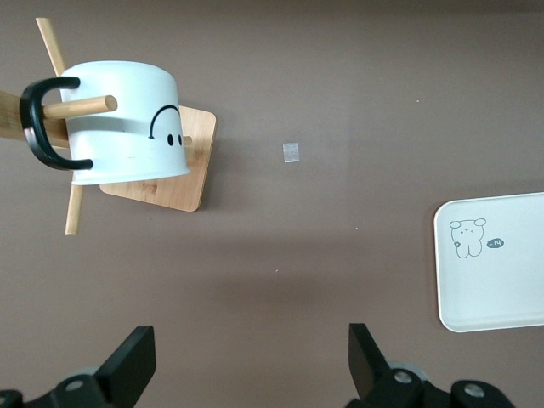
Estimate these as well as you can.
From the viewpoint of someone looking back toward the camera, is the small pale scrap at <291, 152> left of the cup at <122, 122>?
yes

Would tapping the cup at <122, 122> from the right move it closer to the middle of the image?
no

